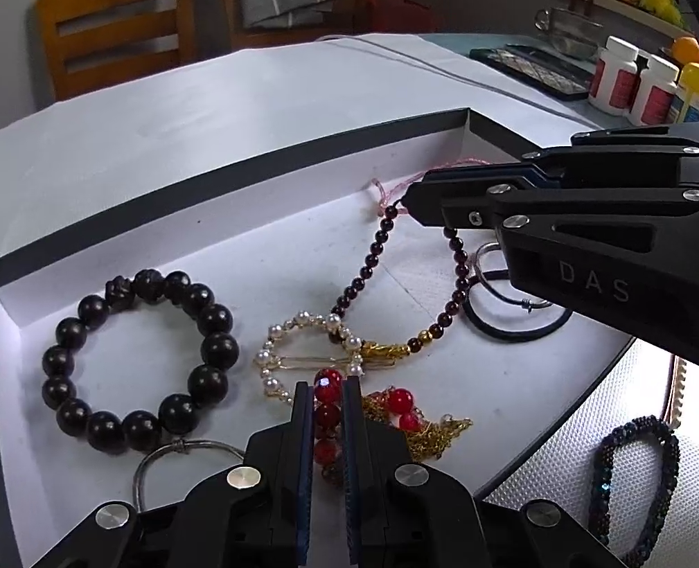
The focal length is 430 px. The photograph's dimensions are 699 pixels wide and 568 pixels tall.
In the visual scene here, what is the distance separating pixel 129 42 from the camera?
0.859m

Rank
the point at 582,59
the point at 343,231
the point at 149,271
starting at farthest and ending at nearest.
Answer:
1. the point at 582,59
2. the point at 343,231
3. the point at 149,271

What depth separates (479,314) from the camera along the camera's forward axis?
0.184m

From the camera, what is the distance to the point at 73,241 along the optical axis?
6.27 inches

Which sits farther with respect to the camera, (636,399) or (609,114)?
(609,114)

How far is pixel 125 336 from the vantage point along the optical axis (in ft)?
0.540

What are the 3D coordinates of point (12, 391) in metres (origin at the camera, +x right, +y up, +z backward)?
(-0.135, -0.043, -0.128)

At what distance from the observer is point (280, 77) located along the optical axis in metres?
0.399

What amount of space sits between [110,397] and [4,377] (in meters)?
0.048

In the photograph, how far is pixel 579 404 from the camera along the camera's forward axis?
0.507 feet

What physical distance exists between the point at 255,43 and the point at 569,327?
1.086 m

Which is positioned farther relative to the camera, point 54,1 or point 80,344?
point 54,1

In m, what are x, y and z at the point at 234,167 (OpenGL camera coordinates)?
(-0.054, 0.055, -0.191)

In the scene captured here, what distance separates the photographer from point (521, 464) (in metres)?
0.137

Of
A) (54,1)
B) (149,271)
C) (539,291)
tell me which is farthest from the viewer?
(54,1)

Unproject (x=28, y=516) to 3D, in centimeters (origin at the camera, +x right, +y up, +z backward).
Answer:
(-10.3, -7.5, -9.3)

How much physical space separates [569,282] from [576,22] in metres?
0.787

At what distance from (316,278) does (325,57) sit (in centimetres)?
36.9

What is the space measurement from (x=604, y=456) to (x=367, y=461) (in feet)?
0.368

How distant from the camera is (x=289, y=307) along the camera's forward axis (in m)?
0.182

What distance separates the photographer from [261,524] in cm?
6.7

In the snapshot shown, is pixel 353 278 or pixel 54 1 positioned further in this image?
pixel 54 1

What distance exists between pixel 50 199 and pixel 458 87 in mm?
393
